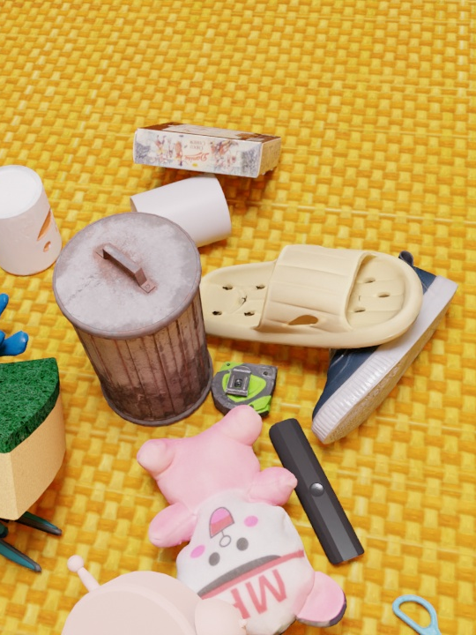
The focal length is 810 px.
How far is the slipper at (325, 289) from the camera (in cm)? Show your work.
Edges: (200, 286), (421, 306)
Actual span across the view ~ 22.1 cm
Apparent span = sqrt((421 - 200)**2 + (306 - 286)**2) = 222 px
Depth = focal length * actual span / apparent span = 810 * 22.1 / 222 = 80.6 cm
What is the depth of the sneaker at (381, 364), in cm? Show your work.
Edges: (432, 273), (317, 438)
Actual span across the view ~ 20.1 cm
Apparent span = sqrt((432 - 317)**2 + (438 - 273)**2) = 201 px
Depth = focal length * actual span / apparent span = 810 * 20.1 / 201 = 81.0 cm
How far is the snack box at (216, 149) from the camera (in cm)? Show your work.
Edges: (133, 139), (280, 158)
Actual span across the view ~ 17.4 cm
Apparent span = sqrt((280 - 133)**2 + (158 - 139)**2) = 148 px
Depth = focal length * actual span / apparent span = 810 * 17.4 / 148 = 95.2 cm
